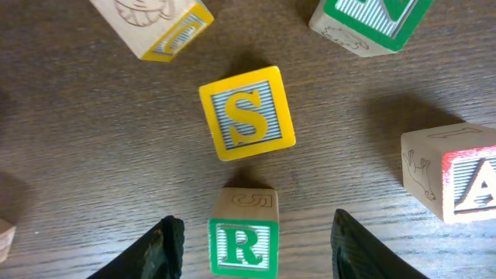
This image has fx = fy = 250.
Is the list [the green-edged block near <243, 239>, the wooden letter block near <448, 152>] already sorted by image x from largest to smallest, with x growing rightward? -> no
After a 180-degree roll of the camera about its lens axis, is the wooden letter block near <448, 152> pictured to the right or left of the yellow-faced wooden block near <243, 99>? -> left
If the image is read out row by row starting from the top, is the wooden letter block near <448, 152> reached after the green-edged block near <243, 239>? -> no
